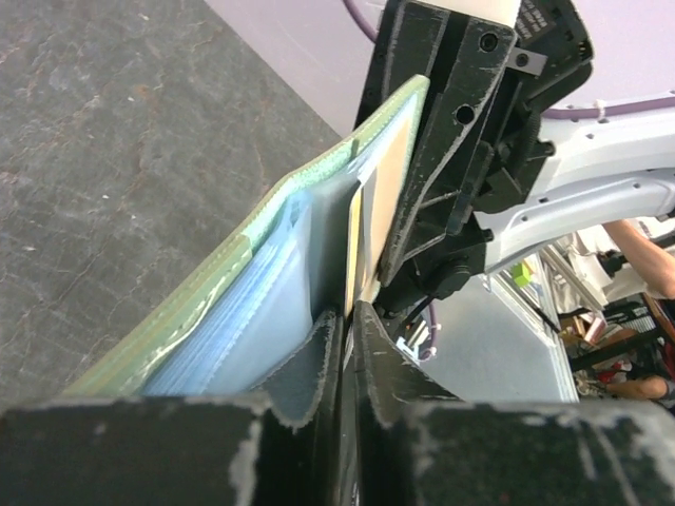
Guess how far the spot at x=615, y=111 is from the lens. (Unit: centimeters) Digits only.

35.5

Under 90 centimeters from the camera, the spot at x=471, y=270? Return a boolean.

True

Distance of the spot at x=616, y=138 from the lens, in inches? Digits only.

13.7

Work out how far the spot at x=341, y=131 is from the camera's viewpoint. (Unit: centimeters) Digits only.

72.8

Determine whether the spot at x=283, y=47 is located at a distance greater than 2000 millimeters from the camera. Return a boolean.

False

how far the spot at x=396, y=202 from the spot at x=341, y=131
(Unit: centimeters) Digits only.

58.3

